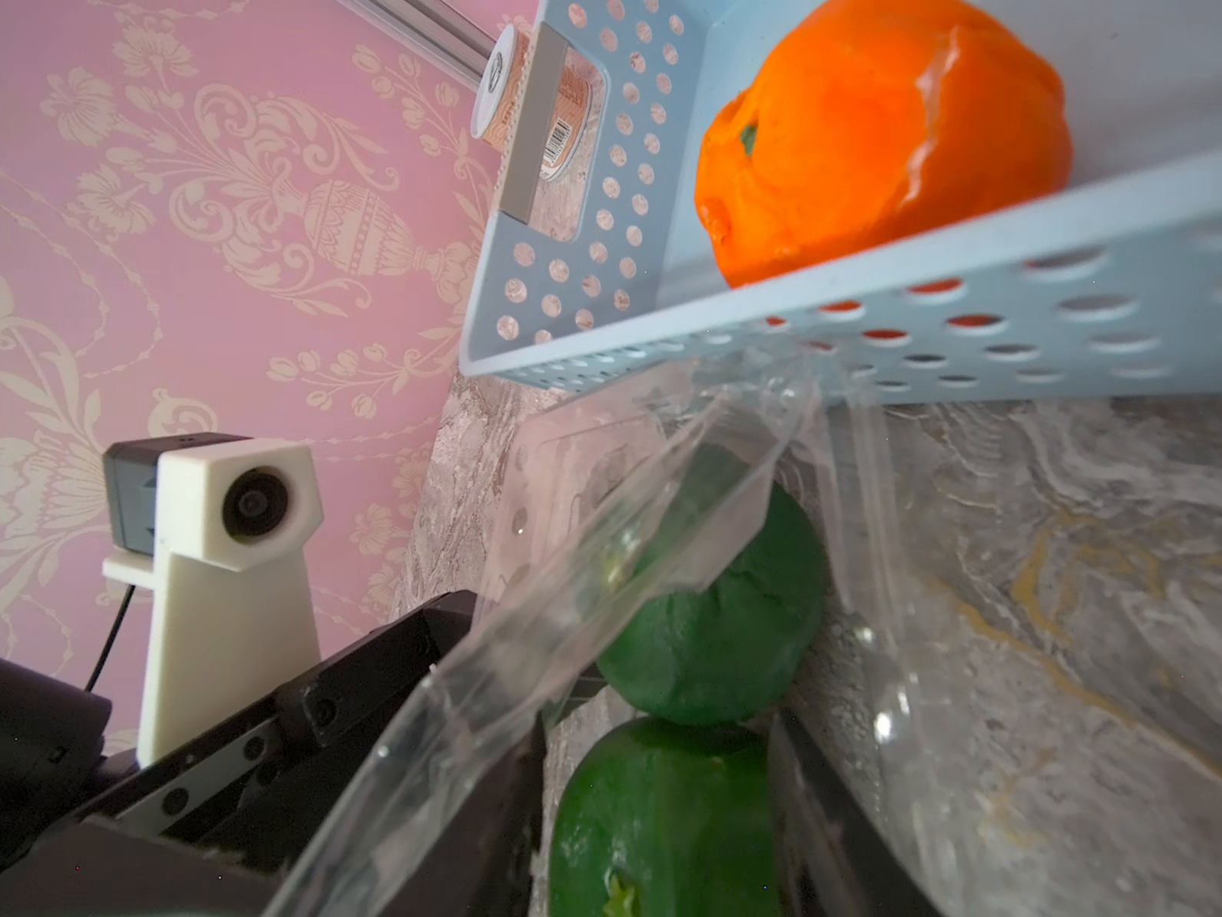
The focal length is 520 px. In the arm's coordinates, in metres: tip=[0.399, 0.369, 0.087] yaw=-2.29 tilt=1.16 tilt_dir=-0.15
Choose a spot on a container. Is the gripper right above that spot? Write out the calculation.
Container: at (1186, 275)
Where the gripper would land: (860, 733)
Offset right in the picture ≈ 0.086 m
Offset up in the picture ≈ 0.053 m
Picture right, in the arm's axes = (cos(yaw), sin(yaw)) = (cos(-2.29), sin(-2.29)) = (-0.659, -0.752)
Picture up, in the arm's axes = (-sin(yaw), cos(yaw)) = (0.752, -0.659)
Move = offset right · picture right + offset up · picture up = 0.086 · (-0.659, -0.752) + 0.053 · (0.752, -0.659) = (-0.017, -0.100) m
New position = tip + move = (0.399, 0.369) + (-0.017, -0.100) = (0.382, 0.269) m
Length of the move = √((-0.017)² + (-0.100)²) = 0.101 m
Lined up (within 0.02 m)? 0.101 ≥ 0.02, so no
